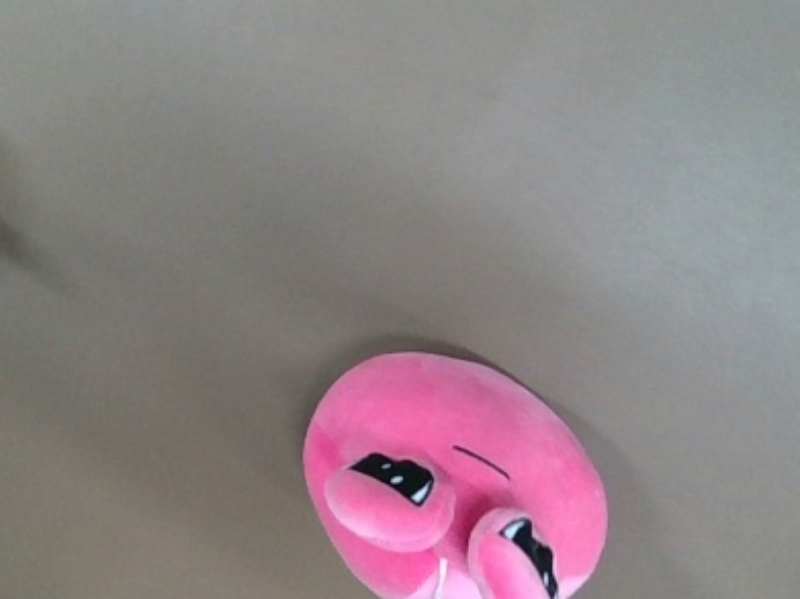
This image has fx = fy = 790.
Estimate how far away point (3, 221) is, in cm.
59.6
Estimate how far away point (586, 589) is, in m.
0.541
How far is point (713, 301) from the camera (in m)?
0.485
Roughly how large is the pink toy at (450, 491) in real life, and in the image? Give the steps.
True span ≈ 18.7 cm
Edge pixels: (326, 396), (578, 588)
Span in pixels = √((578 − 326)² + (588 − 396)²) = 317 px
